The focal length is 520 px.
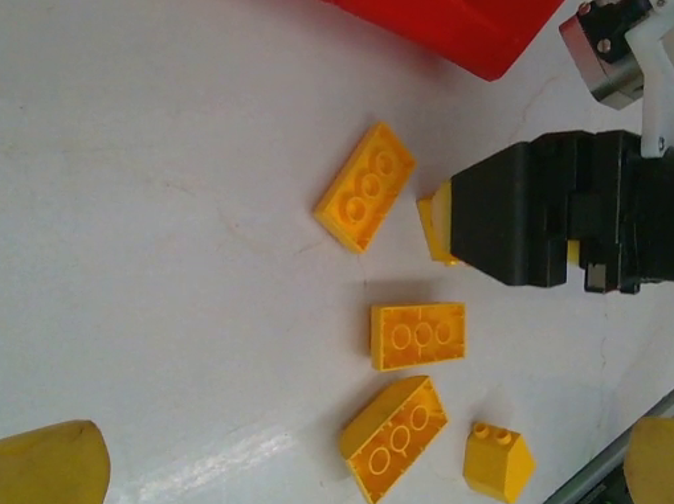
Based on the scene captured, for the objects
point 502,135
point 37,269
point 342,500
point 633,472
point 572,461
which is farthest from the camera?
point 572,461

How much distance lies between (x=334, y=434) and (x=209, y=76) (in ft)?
0.59

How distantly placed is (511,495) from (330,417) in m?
0.13

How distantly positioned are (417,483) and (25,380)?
212mm

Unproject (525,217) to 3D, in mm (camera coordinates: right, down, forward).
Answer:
(77, -14, 210)

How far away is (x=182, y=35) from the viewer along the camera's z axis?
0.22 m

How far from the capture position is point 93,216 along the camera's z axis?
19.9 centimetres

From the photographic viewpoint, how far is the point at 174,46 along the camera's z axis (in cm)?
21.9

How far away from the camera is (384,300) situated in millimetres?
286

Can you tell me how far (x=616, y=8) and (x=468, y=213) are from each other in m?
0.10

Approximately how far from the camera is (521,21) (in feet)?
0.91

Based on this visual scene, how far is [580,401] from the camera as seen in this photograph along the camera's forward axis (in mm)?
410

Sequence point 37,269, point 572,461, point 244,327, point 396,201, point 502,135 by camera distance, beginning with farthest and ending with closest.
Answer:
point 572,461
point 502,135
point 396,201
point 244,327
point 37,269

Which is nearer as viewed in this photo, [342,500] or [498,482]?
[342,500]

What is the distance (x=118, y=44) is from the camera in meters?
0.20

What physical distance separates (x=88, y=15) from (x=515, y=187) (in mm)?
179

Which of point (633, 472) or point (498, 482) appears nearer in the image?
point (633, 472)

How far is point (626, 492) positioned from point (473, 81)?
35.2 centimetres

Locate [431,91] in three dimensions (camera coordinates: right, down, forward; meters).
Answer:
(0.057, -0.097, 0.312)

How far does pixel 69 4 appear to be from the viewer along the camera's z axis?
0.642ft

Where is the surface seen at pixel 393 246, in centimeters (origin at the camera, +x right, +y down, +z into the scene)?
(3.2, -0.3, 29.1)

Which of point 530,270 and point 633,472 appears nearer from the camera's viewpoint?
point 633,472

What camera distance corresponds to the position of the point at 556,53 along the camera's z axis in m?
0.40
